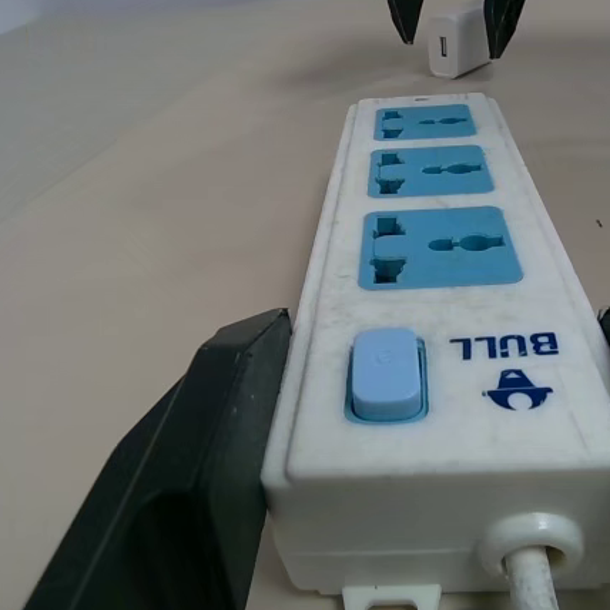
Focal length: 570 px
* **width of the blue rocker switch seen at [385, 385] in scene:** 1.1 centimeters
